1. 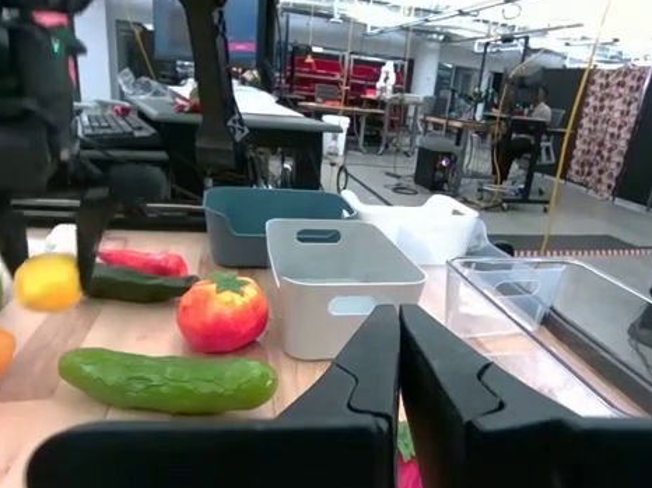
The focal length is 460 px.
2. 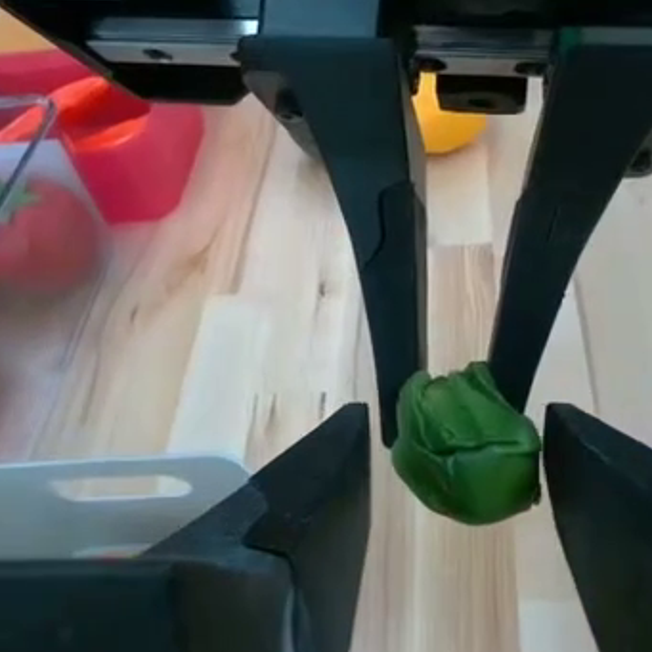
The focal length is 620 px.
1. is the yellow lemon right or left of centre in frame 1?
left
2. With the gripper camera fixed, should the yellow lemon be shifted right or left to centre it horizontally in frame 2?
left
